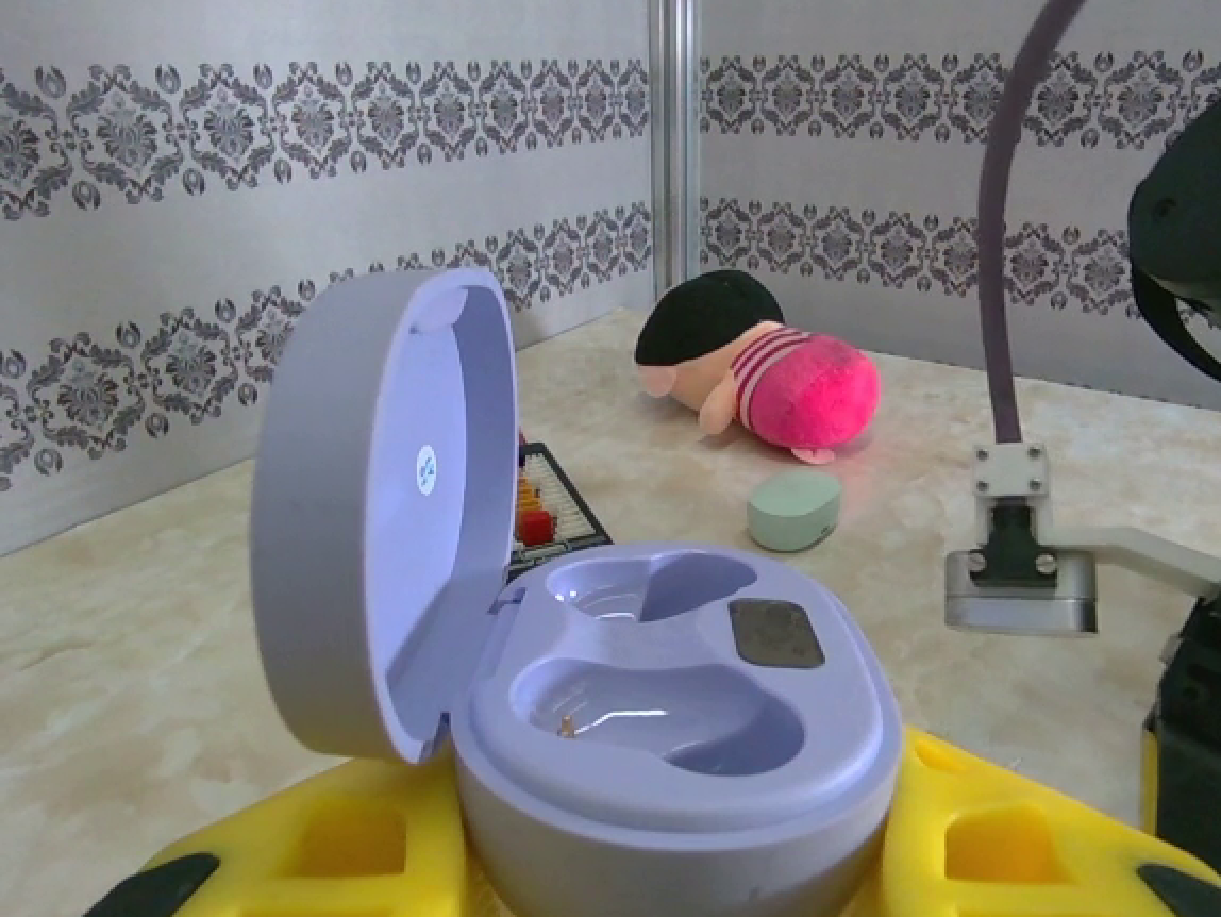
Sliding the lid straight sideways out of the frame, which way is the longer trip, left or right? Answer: Right
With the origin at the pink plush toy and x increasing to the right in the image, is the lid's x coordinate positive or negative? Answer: Negative
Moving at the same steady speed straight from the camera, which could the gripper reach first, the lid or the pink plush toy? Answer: The lid
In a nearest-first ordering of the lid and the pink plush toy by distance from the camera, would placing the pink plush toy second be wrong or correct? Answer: Correct
